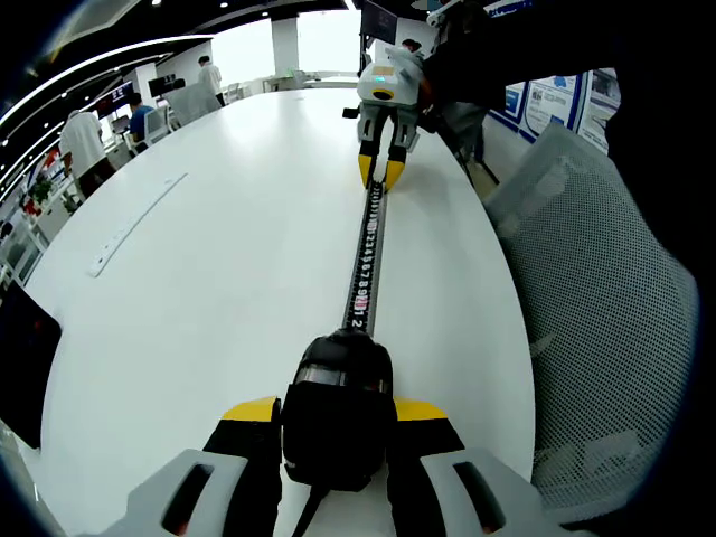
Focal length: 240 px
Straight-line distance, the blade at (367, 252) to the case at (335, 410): 18.6cm.
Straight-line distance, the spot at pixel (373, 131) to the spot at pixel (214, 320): 30.8cm.
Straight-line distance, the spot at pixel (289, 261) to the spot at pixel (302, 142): 36.5cm.
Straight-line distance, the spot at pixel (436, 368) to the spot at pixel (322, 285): 12.6cm.
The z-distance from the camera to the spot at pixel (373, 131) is 28.3cm.
